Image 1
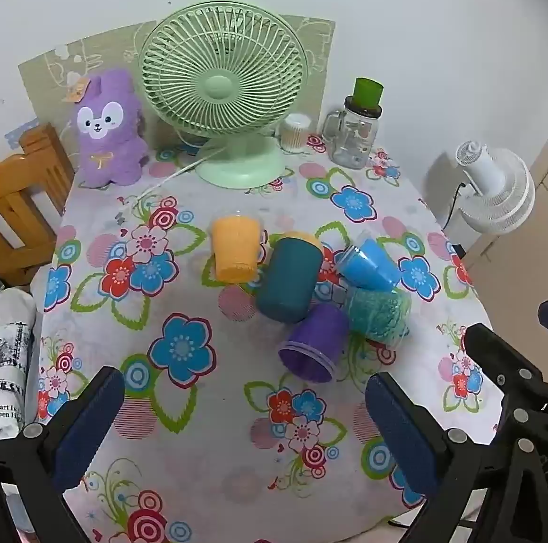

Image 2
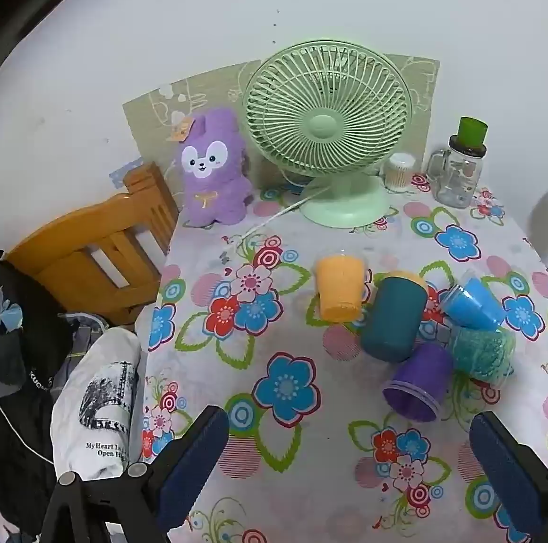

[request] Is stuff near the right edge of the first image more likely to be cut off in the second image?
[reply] yes
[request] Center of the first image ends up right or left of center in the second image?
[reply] right
